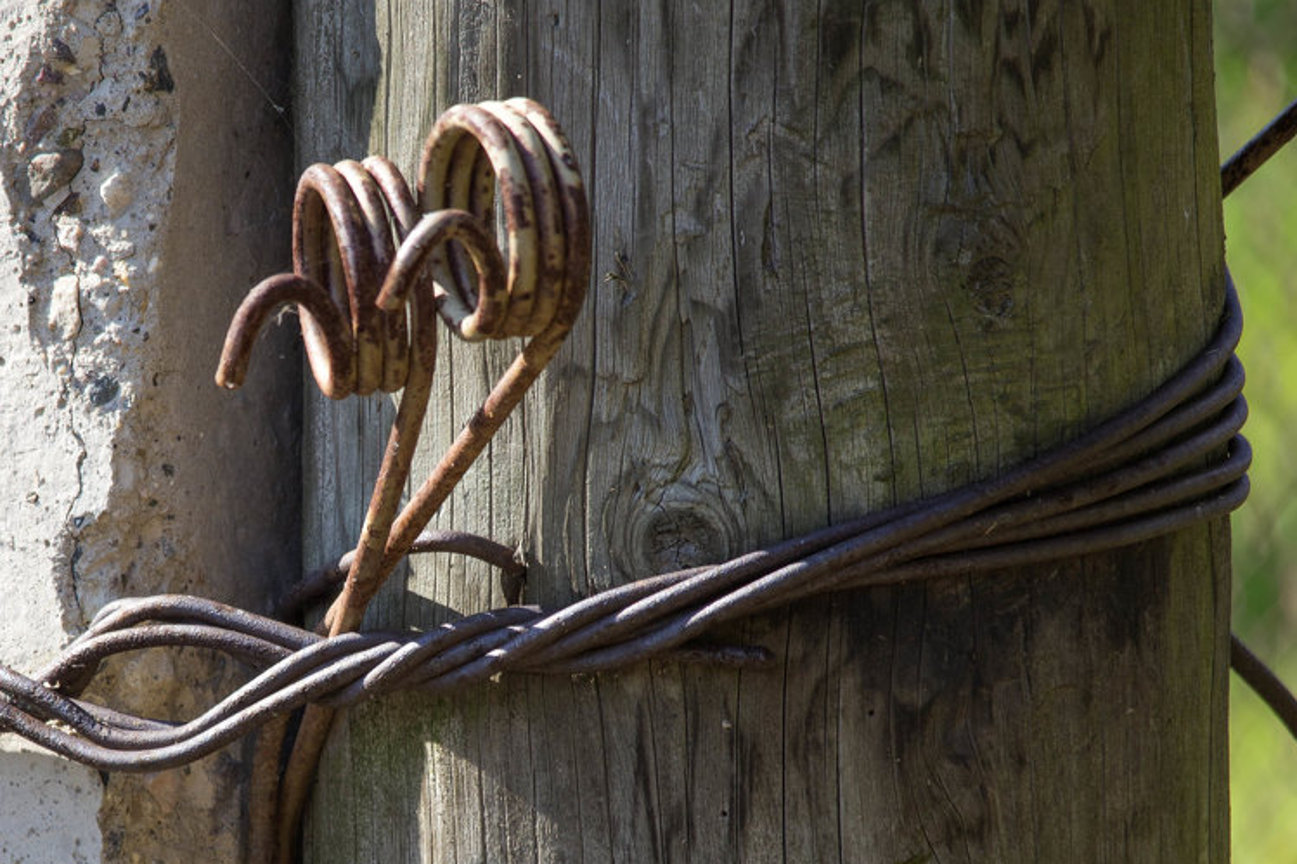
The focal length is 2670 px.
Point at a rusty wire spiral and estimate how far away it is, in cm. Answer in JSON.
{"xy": [418, 279], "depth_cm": 61.8}
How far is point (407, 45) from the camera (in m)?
0.71
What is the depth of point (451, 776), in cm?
71.1
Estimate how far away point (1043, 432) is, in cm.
69.4
